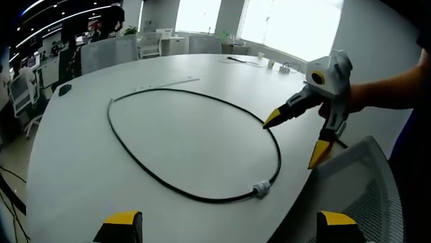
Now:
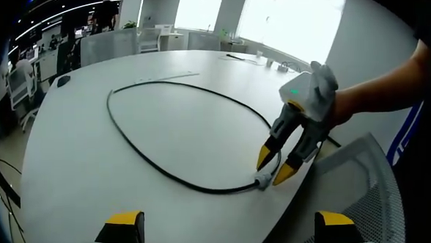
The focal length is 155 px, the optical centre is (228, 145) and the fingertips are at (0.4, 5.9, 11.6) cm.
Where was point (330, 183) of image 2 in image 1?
[332, 188]
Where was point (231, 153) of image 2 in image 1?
[230, 161]
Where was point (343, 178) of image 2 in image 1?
[345, 183]
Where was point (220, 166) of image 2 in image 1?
[220, 175]
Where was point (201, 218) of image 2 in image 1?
[200, 227]
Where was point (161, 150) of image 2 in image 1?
[160, 160]
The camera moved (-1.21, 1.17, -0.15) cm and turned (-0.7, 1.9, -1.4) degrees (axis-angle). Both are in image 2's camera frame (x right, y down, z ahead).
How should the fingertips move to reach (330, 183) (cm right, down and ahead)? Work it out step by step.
Same point in image 1: (332, 188)
Lens distortion: too large to triangulate
Depth ~ 26.9 cm
Right of the camera ~ 21.5 cm
Down from the camera ~ 8.0 cm
Offset = (right, down, depth) - fingertips = (21.5, 8.0, 26.9) - (0.4, 5.9, 11.6) = (21.1, 2.1, 15.3) cm
Between the fingers? no
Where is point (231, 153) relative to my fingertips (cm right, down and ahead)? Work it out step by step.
Same point in image 1: (230, 161)
Lens distortion: small
Corrected for the turn = (230, 161) rotated by (0.7, -1.9, 1.4) degrees = (224, 159)
Disparity in x = 224 - 231 = -7 px, too small to triangulate
Depth ~ 31.8 cm
Right of the camera ~ 0.5 cm
Down from the camera ~ 1.5 cm
Offset = (right, down, depth) - fingertips = (0.5, 1.5, 31.8) - (0.4, 5.9, 11.6) = (0.1, -4.4, 20.2) cm
Between the fingers? no
